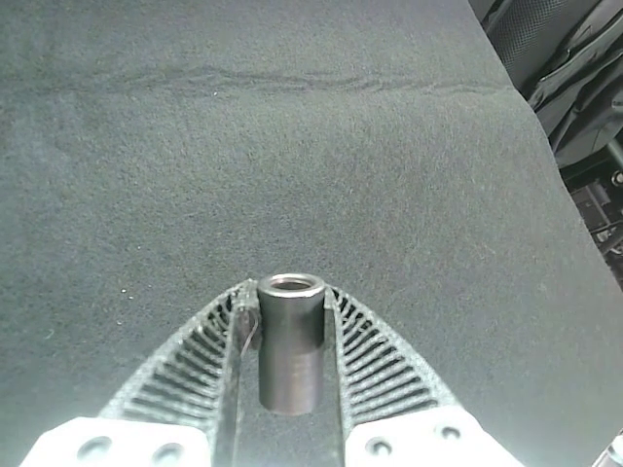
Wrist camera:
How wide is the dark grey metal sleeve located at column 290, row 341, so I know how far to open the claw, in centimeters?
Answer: It measures about 1.8 cm.
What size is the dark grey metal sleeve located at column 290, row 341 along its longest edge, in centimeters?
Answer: That's around 4.2 cm.
